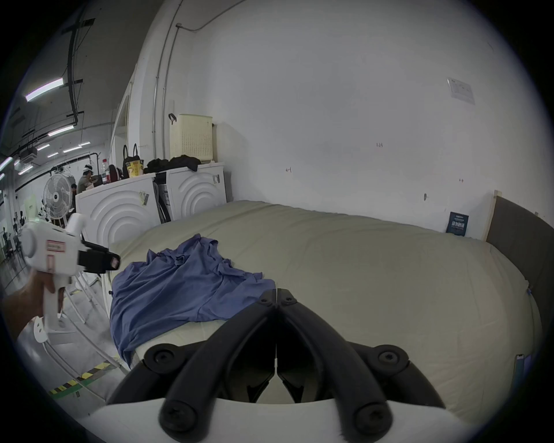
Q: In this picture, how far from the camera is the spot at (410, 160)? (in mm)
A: 742 mm
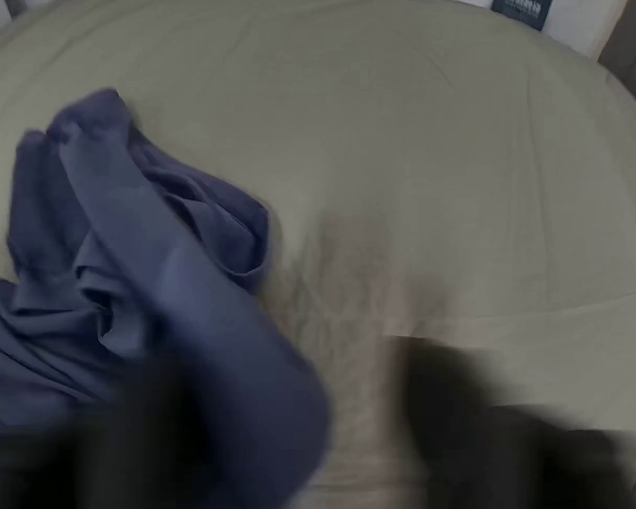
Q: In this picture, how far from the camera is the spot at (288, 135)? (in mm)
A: 219 mm
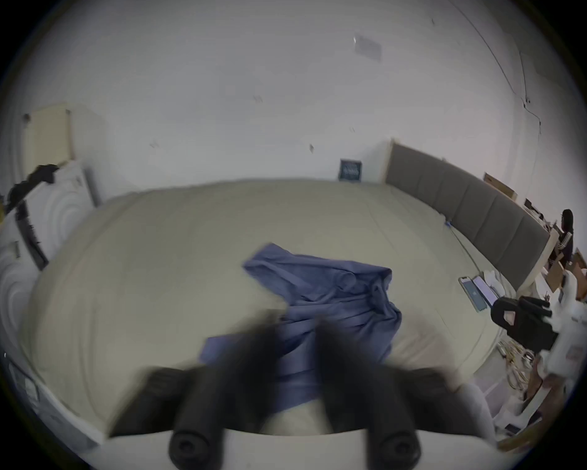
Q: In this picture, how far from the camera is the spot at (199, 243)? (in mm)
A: 443 mm
